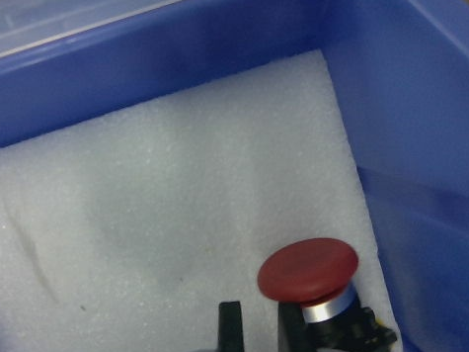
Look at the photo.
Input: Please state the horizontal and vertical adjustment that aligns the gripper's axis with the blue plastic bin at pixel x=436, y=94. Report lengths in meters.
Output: 0.044 meters right; 0.081 meters up
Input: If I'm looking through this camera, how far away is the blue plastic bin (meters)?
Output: 0.120 meters
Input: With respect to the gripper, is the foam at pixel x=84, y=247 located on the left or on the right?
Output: left
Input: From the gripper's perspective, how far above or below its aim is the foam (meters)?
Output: 0.023 meters up
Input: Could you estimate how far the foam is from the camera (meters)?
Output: 0.182 meters
